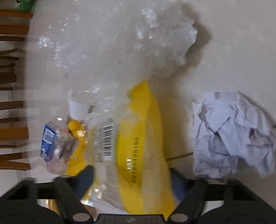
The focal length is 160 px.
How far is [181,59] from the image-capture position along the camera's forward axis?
0.492 ft

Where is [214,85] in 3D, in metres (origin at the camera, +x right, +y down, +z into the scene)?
(0.066, -0.024, 0.132)

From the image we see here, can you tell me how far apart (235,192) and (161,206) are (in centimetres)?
5.6

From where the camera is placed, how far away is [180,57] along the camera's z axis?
15.0cm

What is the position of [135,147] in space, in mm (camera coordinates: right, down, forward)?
(-2, 26, 122)

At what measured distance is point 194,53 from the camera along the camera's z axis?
144 millimetres

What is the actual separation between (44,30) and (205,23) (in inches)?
24.84

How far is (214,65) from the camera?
131mm

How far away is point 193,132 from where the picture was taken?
0.147m

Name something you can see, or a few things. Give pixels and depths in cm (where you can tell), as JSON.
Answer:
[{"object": "clear plastic bag", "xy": [128, 34]}, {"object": "crumpled white paper ball", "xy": [235, 134]}, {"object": "blue label", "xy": [47, 142], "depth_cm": 28.6}]

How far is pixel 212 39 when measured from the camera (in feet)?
0.427

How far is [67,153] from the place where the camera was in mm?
281

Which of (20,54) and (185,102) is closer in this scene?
(185,102)

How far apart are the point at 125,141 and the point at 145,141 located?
1.7cm

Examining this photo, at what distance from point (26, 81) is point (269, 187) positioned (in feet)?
3.328

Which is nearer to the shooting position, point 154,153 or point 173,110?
point 154,153

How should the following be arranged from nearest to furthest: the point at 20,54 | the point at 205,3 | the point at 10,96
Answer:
the point at 205,3, the point at 20,54, the point at 10,96

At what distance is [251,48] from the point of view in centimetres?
10.7
